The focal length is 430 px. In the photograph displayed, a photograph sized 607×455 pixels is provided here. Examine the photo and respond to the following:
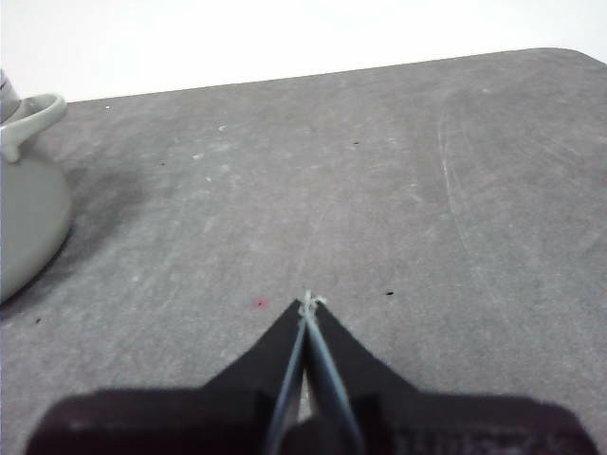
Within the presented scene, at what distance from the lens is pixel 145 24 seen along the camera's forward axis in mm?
673

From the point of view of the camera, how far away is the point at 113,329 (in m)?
0.288

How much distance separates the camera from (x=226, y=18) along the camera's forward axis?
0.672 metres

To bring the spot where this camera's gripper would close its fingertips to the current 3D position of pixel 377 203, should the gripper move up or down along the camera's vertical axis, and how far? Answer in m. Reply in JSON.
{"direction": "up", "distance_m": 0.046}

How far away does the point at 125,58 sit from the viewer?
0.699 metres

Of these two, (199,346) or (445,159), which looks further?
(445,159)

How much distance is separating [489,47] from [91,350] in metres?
0.704

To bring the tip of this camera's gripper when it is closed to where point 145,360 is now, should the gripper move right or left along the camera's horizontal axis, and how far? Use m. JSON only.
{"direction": "left", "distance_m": 0.101}

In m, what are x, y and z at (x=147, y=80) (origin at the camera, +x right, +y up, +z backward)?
(-0.274, 0.245, -0.719)

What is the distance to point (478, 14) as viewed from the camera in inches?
26.16

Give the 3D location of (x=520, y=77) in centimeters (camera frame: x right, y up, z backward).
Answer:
(29.2, 20.9, -60.1)

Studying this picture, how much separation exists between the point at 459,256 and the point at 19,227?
31.3 centimetres

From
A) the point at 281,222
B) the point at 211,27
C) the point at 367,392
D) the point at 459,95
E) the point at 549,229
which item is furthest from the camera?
the point at 211,27

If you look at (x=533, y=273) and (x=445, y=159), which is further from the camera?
(x=445, y=159)

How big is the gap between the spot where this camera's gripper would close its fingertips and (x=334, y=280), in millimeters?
173

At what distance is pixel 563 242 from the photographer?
0.312 meters

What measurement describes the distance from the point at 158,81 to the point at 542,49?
632 mm

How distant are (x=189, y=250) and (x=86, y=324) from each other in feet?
0.299

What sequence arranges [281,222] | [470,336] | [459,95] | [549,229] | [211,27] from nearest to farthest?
[470,336] < [549,229] < [281,222] < [459,95] < [211,27]

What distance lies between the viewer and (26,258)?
1.004ft

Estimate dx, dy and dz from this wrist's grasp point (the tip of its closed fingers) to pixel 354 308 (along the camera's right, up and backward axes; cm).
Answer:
(2.9, -2.8, -14.7)

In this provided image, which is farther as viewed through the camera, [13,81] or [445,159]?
[13,81]

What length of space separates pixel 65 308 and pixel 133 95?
1.695 ft

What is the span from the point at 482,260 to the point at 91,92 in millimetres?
694

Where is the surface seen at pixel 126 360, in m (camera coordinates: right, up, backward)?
(-0.114, -0.083, -0.265)

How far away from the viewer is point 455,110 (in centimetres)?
52.9

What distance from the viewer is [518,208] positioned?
35.2 centimetres
